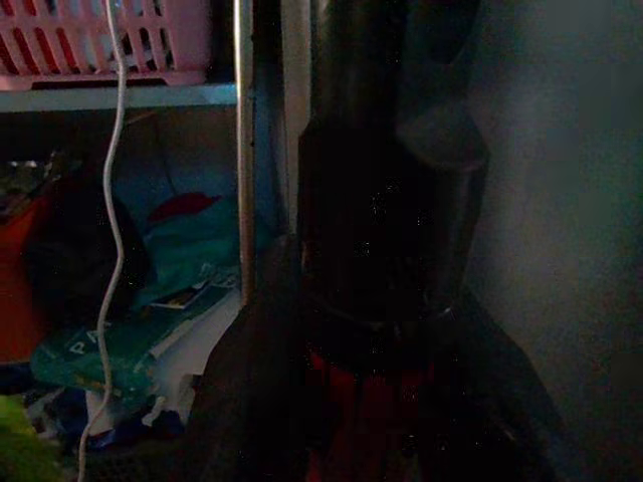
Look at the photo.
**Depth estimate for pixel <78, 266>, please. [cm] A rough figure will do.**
approximately 55 cm

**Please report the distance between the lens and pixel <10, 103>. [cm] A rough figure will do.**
approximately 44 cm

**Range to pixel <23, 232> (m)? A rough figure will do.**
approximately 0.53 m

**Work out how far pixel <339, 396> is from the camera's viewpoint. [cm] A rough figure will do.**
approximately 6 cm

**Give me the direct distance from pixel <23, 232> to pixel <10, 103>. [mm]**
approximately 171 mm

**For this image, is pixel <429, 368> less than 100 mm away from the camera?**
yes

